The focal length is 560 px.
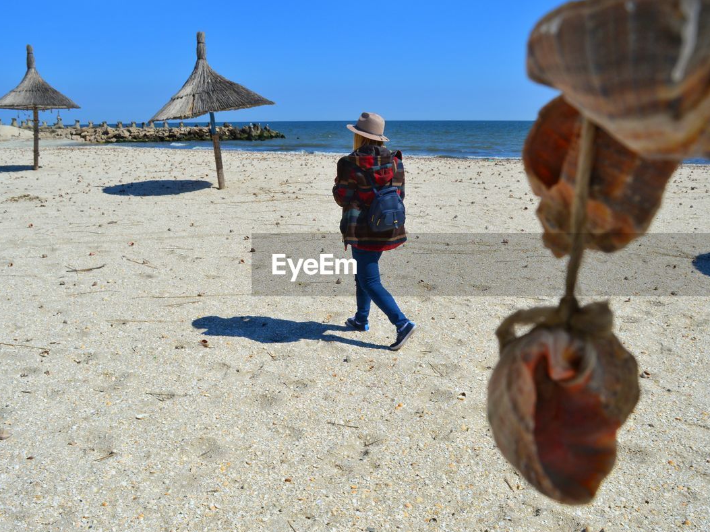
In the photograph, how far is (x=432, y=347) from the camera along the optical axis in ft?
15.3

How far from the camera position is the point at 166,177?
14394 millimetres

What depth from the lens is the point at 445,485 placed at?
10.0 feet

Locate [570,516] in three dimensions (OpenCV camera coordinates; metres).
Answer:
(1.08, 1.26, 2.77)

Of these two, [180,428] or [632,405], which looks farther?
[180,428]

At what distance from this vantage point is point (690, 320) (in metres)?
5.03

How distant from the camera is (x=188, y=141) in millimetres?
50806

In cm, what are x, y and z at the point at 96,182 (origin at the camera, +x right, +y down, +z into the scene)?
(-624, -203, 1389)

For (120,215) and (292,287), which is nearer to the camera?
(292,287)

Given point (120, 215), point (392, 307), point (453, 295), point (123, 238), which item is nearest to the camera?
point (392, 307)

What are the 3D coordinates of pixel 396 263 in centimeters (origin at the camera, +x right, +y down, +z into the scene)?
(53, -3, 701)

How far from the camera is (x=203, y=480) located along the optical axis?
124 inches

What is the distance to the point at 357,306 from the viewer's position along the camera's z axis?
16.5 ft

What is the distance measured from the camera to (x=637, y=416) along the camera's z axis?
3604 millimetres

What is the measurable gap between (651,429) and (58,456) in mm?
3578

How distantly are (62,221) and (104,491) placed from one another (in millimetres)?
7344

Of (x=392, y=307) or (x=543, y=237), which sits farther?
(x=392, y=307)

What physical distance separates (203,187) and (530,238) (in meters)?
7.67

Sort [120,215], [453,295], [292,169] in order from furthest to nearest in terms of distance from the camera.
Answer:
[292,169] → [120,215] → [453,295]

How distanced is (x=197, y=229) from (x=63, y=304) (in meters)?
3.26

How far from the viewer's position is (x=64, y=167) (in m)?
17.4

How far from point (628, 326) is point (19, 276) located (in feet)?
20.9

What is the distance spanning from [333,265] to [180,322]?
232 cm
